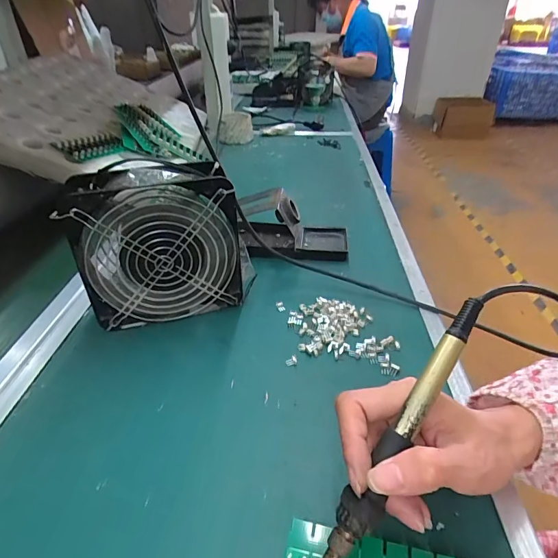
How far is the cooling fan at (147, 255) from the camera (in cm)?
38.4
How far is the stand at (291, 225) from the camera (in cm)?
51.1
